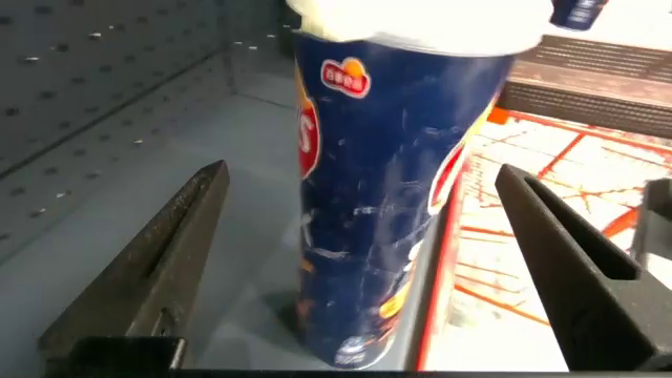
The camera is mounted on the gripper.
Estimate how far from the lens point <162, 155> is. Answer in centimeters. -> 30.9 cm
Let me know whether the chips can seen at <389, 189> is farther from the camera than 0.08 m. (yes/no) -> yes
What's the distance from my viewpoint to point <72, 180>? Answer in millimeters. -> 267 mm
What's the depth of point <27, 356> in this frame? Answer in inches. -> 7.5 in
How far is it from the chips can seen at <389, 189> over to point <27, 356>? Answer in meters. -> 0.225 m
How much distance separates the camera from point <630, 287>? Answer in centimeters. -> 7.4 cm
